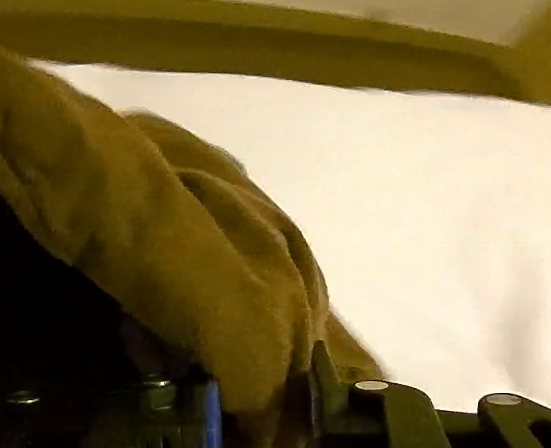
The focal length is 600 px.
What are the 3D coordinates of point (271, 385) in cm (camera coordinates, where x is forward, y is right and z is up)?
(11.0, -0.1, -3.0)

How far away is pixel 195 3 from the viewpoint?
145.0cm

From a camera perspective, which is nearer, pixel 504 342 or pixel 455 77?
pixel 504 342

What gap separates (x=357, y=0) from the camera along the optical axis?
161.0cm

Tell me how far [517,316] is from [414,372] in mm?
135

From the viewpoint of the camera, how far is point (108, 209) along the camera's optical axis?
0.335 ft

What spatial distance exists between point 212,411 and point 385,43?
6.145ft

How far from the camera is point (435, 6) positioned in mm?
1716

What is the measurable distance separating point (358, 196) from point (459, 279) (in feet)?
0.36

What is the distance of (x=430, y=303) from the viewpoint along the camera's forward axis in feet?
1.50

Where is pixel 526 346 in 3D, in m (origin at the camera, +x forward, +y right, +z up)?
(0.477, 0.213, -0.104)

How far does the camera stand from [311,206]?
0.46 metres

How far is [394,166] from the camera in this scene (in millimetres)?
523

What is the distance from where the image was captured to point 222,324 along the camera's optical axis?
0.11 m

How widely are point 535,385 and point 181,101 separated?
1.193 feet

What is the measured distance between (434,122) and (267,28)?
3.694 feet

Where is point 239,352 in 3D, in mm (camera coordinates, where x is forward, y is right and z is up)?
(107, -7, -23)

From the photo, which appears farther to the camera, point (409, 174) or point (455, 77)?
point (455, 77)

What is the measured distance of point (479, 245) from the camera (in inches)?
20.46

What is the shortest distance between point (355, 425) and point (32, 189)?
68 millimetres
